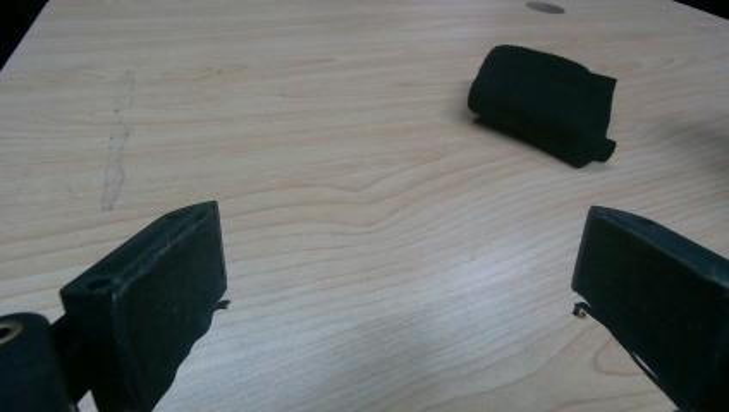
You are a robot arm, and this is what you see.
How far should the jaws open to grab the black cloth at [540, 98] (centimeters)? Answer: around 8.8 centimeters
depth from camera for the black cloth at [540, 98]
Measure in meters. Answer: around 0.234 meters
